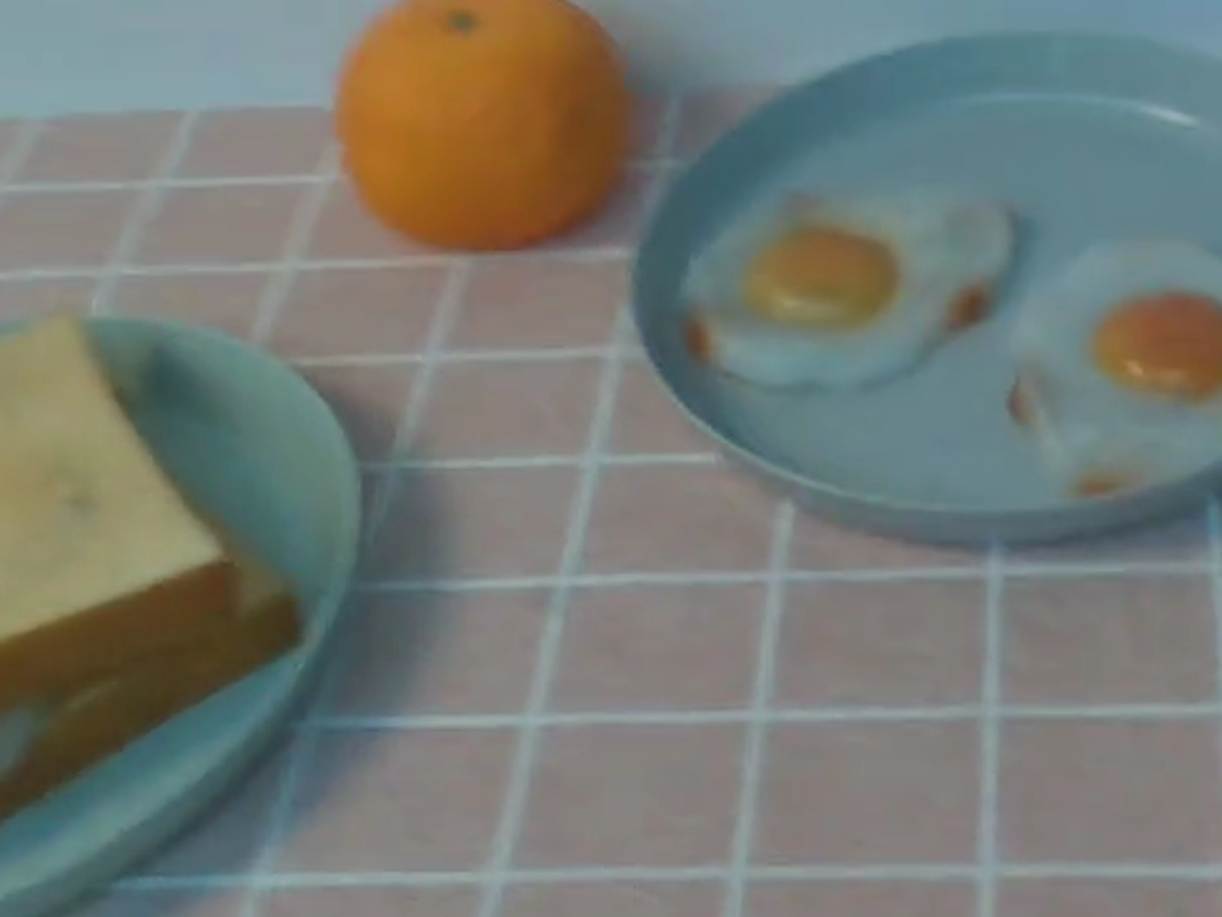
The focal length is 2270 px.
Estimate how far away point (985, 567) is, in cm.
49.2
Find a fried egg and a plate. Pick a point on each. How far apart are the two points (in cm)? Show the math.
Fried egg: at (840, 279), depth ≈ 55.8 cm
Plate: at (1140, 141), depth ≈ 59.0 cm
Offset in the image plane ≈ 8.7 cm
Depth offset = 59.0 − 55.8 = 3.2 cm
Total distance = √(offset in the image plane² + depth offset²) = √(8.7² + 3.2²) = 9.3 cm
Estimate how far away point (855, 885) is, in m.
0.432
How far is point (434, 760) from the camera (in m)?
0.468
